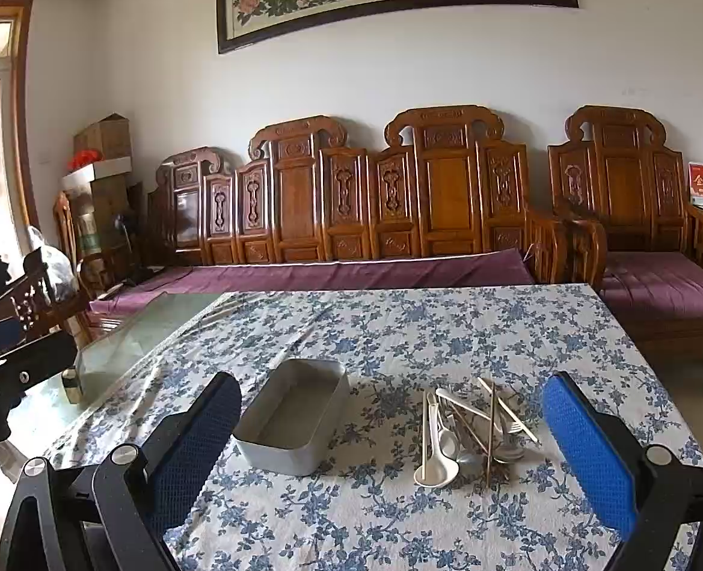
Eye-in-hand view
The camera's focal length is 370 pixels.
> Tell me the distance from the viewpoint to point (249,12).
1510 mm
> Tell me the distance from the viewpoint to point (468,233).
1514 mm
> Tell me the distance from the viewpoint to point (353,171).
1628 mm
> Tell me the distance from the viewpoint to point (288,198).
1746 mm
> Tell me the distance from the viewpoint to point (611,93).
1191 mm
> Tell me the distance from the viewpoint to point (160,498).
69 mm
